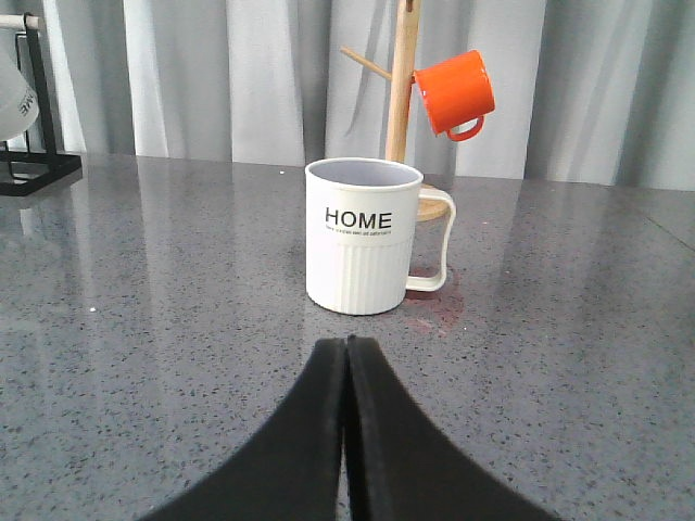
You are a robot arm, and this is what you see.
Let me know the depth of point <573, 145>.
About 0.732 metres
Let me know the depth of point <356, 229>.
About 0.350 metres
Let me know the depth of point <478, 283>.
About 0.442 metres
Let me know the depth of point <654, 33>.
About 0.678 metres
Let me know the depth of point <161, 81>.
About 0.718 metres
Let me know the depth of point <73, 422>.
About 0.274 metres
